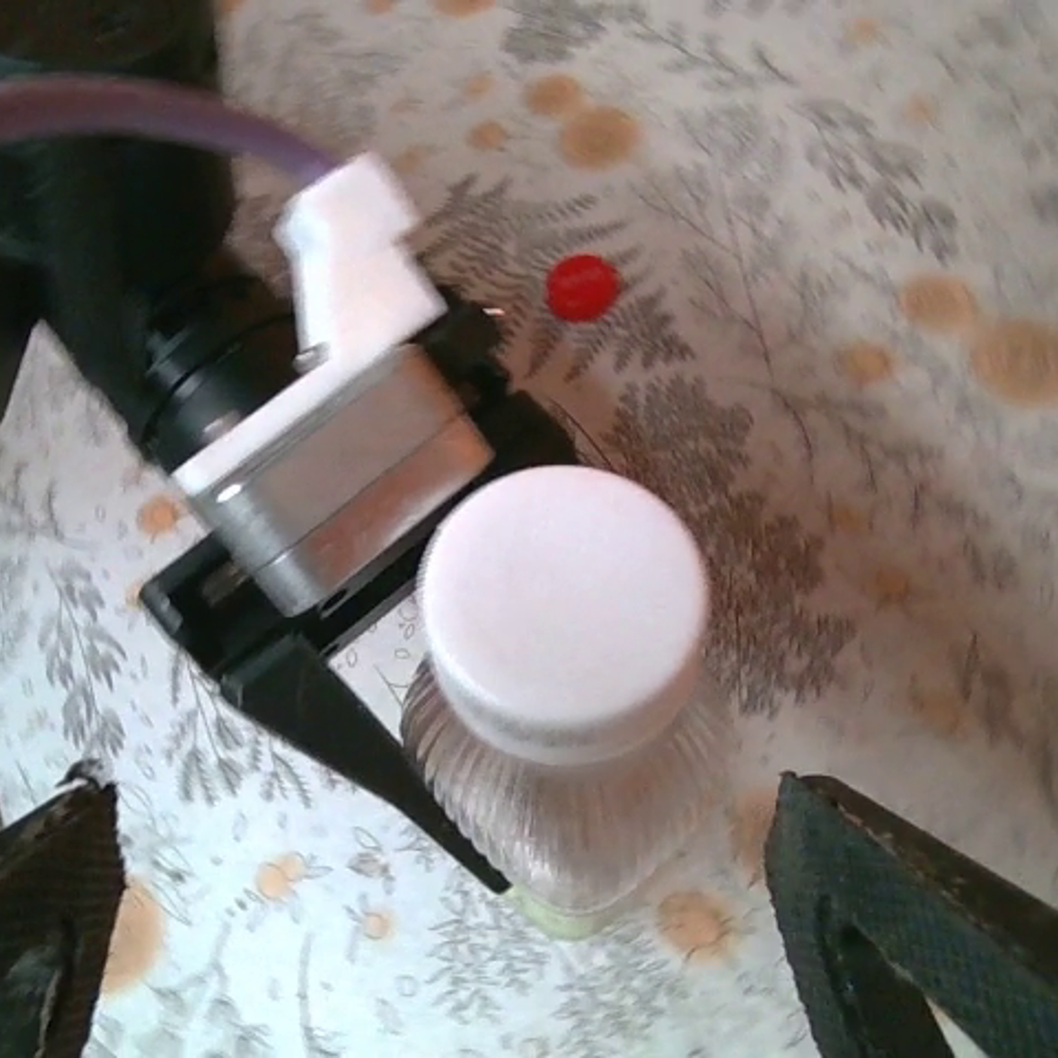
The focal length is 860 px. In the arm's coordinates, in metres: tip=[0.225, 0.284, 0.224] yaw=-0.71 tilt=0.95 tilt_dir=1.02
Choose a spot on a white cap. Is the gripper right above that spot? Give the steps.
White cap: at (569, 600)
Where the gripper would land: (589, 914)
Error right in the picture ≈ 0.015 m, ignoring height (the point only appears left of the landing spot because of the viewpoint)
Error up in the picture ≈ 0.029 m
Picture right, in the arm's axes = (cos(yaw), sin(yaw)) = (cos(-0.71), sin(-0.71)) = (0.758, -0.652)
Picture up, in the arm's axes = (-sin(yaw), cos(yaw)) = (0.652, 0.758)
Move = error right * picture right + error up * picture up = 0.015 * (0.758, -0.652) + 0.029 * (0.652, 0.758) = (0.030, 0.012) m
New position = tip + move = (0.225, 0.284) + (0.030, 0.012) = (0.255, 0.296) m
Distance to move = sqrt(0.030^2 + 0.012^2) = 0.032 m
Lined up (within 0.02 m)? 0.032 >= 0.02, so no
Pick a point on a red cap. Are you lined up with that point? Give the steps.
Red cap: at (583, 283)
Where the gripper would land: (589, 914)
Error right in the picture ≈ 0.022 m
Error up in the picture ≈ 0.249 m
Picture right, in the arm's axes = (cos(yaw), sin(yaw)) = (cos(-0.71), sin(-0.71)) = (0.758, -0.652)
Picture up, in the arm's axes = (-sin(yaw), cos(yaw)) = (0.652, 0.758)
Move = error right * picture right + error up * picture up = 0.022 * (0.758, -0.652) + 0.249 * (0.652, 0.758) = (0.179, 0.174) m
New position = tip + move = (0.225, 0.284) + (0.179, 0.174) = (0.404, 0.458) m
Distance to move = sqrt(0.179^2 + 0.174^2) = 0.250 m
Lined up (within 0.02 m)? 0.250 >= 0.02, so no
